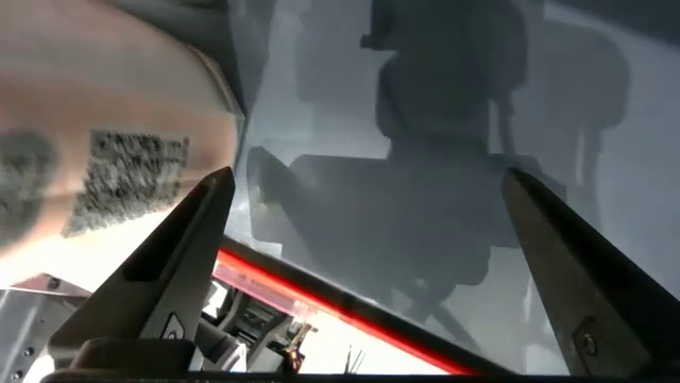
**what is distance of the surface at (527,215) to the camera
[m] Digits only.**
0.105

**Which is more close to camera, the surface at (24,84) or the surface at (512,320)?**
surface at (24,84)

**What is the depth value of the surface at (563,63)? [m] Digits only.**
0.127

**How far is the surface at (136,320) from where the picture was taken? [m] Digits only.**
0.067

